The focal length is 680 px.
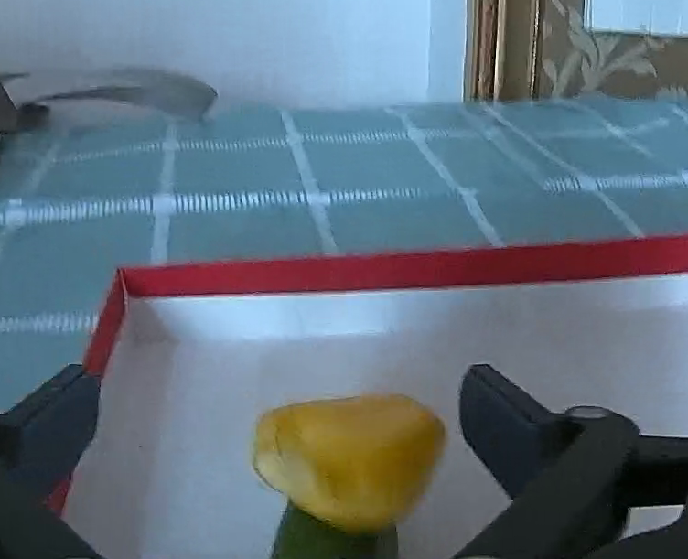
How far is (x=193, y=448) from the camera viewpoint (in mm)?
227

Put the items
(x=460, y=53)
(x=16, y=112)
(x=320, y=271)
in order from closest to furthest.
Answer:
(x=320, y=271)
(x=16, y=112)
(x=460, y=53)

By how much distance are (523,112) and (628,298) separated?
311 millimetres

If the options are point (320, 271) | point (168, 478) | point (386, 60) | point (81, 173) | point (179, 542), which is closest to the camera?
point (179, 542)

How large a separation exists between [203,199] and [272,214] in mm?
46

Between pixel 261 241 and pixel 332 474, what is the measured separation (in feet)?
0.721

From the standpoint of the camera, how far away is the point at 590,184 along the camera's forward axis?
434mm

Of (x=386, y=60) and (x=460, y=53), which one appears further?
(x=386, y=60)

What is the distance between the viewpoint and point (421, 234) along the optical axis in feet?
1.208

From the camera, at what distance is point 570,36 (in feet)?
2.100

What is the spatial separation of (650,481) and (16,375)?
0.241 meters

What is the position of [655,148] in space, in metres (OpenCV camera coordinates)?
(0.250, -0.098, 0.500)

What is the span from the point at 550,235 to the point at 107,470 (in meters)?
0.264

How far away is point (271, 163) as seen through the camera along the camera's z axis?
44.8 centimetres

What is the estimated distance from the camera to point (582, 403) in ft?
0.815

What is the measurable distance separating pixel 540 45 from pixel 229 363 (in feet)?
1.688

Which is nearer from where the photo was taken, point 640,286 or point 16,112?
point 640,286

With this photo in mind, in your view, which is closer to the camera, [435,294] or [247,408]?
[247,408]

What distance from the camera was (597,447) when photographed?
0.300 feet

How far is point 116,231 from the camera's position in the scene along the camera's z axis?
14.28 inches

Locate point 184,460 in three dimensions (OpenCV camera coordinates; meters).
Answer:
(-0.053, 0.062, 0.223)

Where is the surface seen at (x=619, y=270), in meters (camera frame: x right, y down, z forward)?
(0.125, -0.002, 0.292)

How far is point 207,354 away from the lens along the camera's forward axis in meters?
0.272
